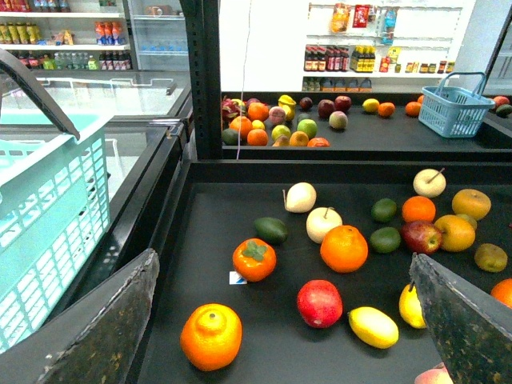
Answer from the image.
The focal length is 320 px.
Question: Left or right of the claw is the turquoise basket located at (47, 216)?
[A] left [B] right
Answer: A

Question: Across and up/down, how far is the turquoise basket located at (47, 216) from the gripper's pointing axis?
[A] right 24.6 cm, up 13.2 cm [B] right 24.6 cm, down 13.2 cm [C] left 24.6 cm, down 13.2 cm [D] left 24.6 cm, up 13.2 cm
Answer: C

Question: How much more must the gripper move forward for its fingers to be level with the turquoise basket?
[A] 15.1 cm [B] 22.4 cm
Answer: B

